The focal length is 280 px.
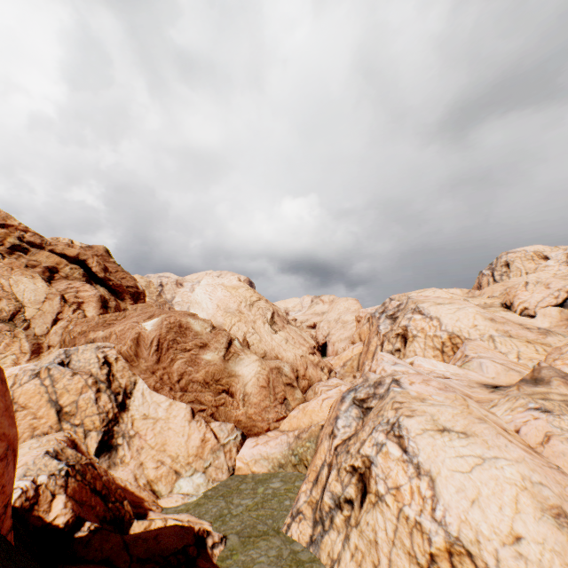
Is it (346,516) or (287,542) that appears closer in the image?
(346,516)

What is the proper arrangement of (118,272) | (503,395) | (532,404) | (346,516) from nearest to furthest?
(346,516) < (532,404) < (503,395) < (118,272)

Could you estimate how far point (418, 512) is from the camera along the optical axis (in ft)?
31.9

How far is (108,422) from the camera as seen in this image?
21688 millimetres

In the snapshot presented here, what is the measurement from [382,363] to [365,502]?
9939mm

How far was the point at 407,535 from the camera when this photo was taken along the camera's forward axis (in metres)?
9.57

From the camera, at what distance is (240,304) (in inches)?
1490

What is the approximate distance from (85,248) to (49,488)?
45.0 meters

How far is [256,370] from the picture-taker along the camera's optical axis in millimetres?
28438

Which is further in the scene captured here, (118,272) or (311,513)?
(118,272)

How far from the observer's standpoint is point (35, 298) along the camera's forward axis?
30.8 m

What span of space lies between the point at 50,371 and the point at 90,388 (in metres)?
3.30

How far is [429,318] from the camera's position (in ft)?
110

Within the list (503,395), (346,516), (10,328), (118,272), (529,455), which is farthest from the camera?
(118,272)

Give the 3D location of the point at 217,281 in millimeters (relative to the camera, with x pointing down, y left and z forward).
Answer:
(-364, 10833, 46531)

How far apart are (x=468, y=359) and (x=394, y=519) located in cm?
2083

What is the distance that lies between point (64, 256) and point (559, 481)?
5048cm

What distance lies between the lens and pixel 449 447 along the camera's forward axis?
10602mm

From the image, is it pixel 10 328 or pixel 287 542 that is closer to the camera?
pixel 287 542

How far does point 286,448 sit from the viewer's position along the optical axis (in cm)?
2312

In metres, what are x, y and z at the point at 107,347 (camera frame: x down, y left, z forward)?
(5.76, 15.98, 25.77)

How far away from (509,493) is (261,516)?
42.1 feet

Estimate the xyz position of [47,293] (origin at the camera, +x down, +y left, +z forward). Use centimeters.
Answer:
(105, 2670, 3206)
